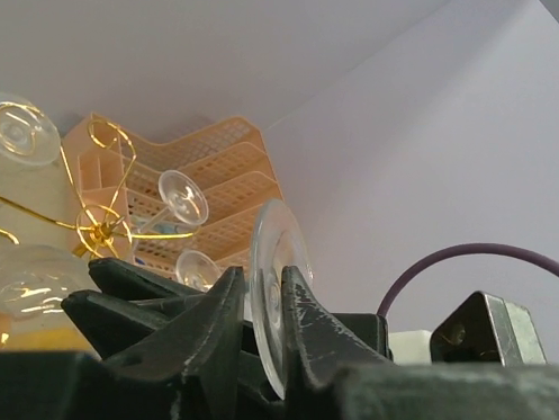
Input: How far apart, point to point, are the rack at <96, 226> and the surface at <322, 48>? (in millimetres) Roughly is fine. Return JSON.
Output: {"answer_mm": 730}
